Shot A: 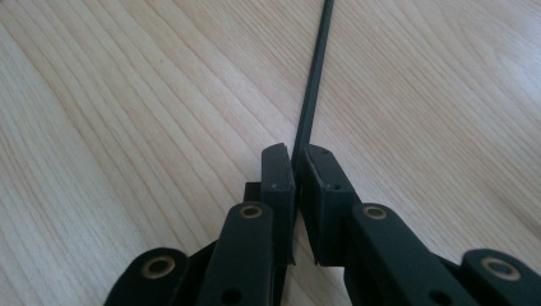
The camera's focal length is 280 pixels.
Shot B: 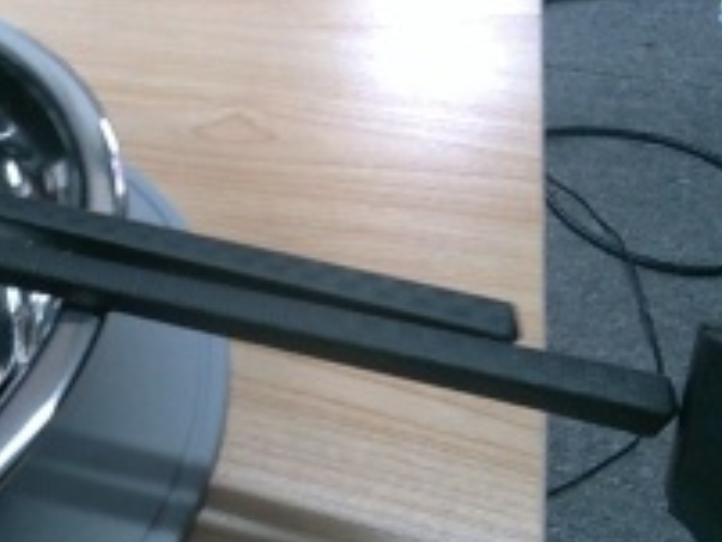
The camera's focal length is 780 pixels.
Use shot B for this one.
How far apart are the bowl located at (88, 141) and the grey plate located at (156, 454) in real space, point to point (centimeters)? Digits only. 5.9
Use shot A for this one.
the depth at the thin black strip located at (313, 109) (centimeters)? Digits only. 12.3
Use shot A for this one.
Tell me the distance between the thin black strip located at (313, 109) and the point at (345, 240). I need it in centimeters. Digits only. 6.5
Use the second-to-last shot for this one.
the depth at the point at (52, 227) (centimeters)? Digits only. 10.8
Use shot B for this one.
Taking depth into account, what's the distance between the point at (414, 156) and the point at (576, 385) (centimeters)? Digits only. 12.0
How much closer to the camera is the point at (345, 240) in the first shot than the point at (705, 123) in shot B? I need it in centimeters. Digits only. 114.8
